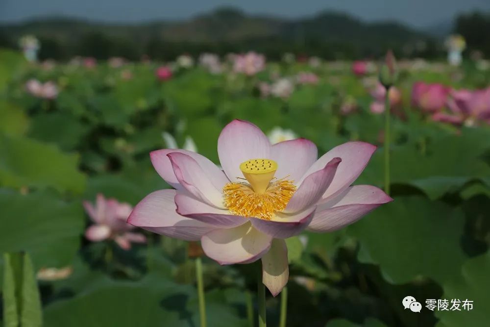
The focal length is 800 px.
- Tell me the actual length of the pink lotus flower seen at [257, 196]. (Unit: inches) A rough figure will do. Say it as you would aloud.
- Nine inches.
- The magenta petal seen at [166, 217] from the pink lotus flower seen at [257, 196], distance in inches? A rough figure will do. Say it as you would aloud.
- Four inches.
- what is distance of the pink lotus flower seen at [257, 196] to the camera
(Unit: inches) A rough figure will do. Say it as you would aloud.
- Twenty-eight inches.
